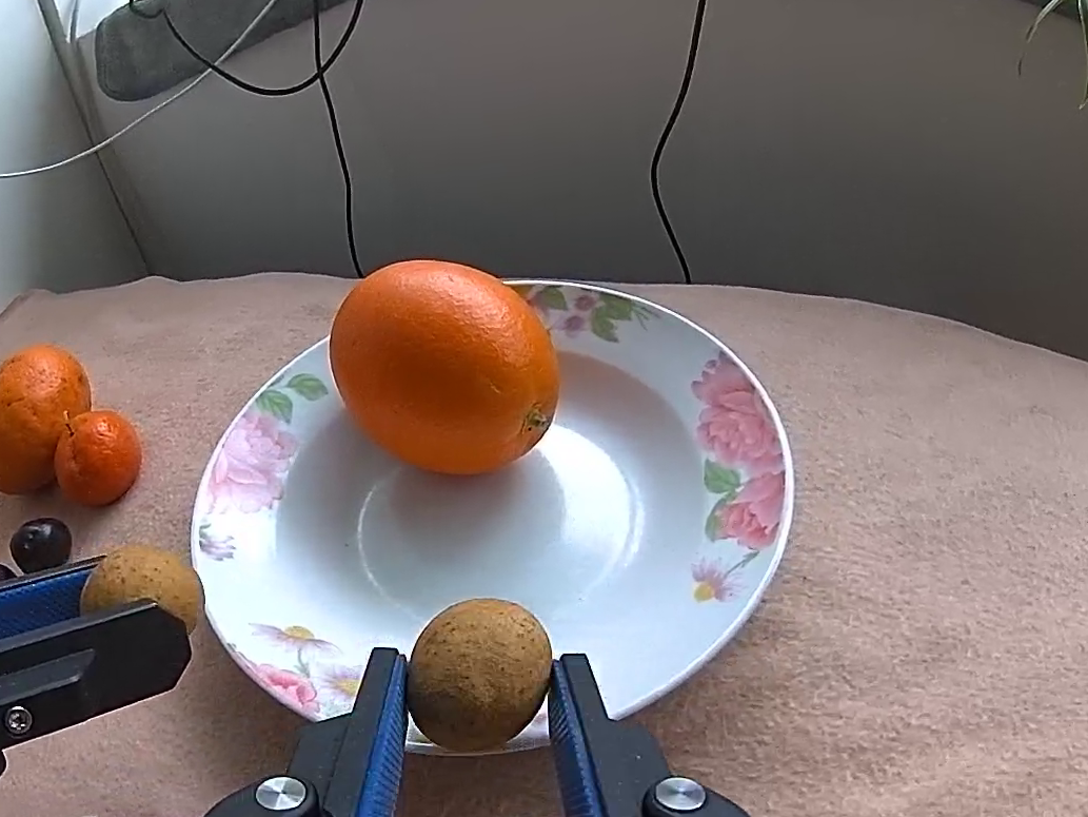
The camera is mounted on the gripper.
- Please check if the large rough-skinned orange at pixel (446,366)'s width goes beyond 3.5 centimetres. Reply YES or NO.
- YES
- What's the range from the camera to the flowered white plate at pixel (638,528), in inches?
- 7.5 inches.
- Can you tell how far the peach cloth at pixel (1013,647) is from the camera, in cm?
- It's 14.4 centimetres away.
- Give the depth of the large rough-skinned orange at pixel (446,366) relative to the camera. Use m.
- The large rough-skinned orange at pixel (446,366) sits about 0.177 metres away.
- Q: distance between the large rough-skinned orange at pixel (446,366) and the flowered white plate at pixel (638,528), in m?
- The distance is about 0.074 metres.
